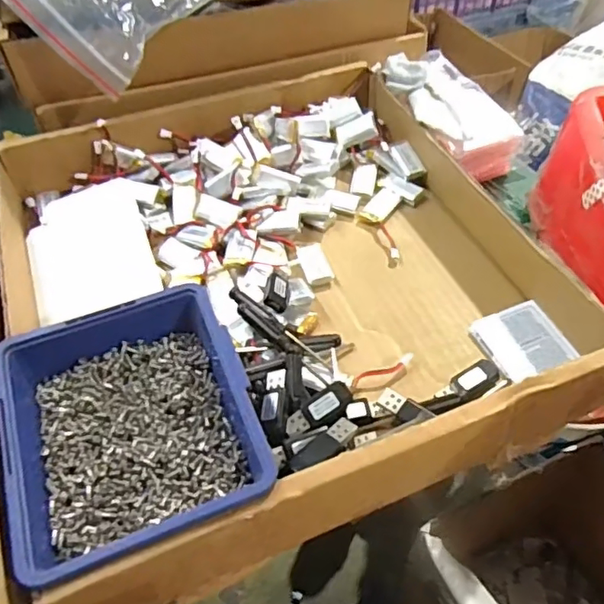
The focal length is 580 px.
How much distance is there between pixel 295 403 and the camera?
34.3cm

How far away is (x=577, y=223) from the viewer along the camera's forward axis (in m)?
0.399

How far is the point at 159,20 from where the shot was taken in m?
0.464

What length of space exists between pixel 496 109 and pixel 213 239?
0.915 feet

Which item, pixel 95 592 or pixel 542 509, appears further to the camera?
pixel 542 509

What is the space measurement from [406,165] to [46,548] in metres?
0.388

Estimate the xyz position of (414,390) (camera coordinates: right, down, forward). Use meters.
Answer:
(0.074, 0.058, 0.375)

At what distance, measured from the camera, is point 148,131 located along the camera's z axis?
0.512 metres

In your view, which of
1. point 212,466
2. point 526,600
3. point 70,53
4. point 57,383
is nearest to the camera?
point 212,466

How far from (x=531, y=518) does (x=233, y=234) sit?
782 mm

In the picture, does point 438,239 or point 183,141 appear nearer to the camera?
point 438,239

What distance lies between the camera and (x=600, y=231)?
37.3 centimetres

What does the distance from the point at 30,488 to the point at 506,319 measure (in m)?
0.308

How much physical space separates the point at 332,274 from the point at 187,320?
0.408 feet

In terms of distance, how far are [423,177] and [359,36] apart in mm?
181

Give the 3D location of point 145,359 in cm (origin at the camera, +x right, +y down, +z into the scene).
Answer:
(-9.5, 3.5, 35.6)

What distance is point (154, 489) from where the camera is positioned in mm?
314

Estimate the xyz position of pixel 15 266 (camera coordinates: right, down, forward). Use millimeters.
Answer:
(-202, -25, 417)

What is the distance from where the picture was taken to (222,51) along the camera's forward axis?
546 millimetres

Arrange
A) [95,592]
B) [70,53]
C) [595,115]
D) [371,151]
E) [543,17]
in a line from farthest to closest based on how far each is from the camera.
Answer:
[543,17]
[371,151]
[70,53]
[595,115]
[95,592]

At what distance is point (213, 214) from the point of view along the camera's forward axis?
46.8 cm

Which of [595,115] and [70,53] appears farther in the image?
[70,53]

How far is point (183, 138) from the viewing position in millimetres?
528
